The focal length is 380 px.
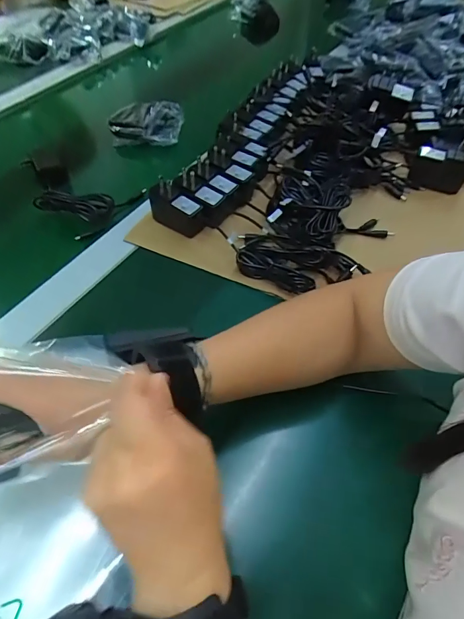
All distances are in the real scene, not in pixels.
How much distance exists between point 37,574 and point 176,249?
1.143 ft

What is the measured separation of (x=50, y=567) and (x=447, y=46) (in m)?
0.93

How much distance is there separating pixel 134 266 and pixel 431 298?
34.7 centimetres

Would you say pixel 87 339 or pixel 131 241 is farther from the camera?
pixel 131 241

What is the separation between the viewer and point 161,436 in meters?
0.18

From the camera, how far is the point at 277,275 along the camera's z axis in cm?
42.8

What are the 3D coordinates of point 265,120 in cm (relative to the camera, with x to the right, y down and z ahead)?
(4.9, -28.1, 59.9)

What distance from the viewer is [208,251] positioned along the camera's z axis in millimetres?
476

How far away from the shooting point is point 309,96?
621 mm

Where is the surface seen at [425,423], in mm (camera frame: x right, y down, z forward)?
(177, 105, 348)

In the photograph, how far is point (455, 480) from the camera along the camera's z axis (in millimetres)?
218

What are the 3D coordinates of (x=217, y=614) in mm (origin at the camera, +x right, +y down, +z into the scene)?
(-7, 150, 178)

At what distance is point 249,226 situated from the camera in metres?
0.48

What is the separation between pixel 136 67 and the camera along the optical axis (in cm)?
98.0

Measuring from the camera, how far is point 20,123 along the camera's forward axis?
129.9 centimetres

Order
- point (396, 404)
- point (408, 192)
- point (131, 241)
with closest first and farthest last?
point (396, 404), point (131, 241), point (408, 192)

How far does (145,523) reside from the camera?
6.83 inches

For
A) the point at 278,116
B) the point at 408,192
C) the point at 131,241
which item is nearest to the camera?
the point at 131,241

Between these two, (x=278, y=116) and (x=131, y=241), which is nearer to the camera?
(x=131, y=241)

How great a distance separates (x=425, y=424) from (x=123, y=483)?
0.29m

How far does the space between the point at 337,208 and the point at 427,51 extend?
43.3 centimetres

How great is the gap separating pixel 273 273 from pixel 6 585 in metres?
0.36

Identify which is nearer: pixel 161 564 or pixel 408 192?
pixel 161 564
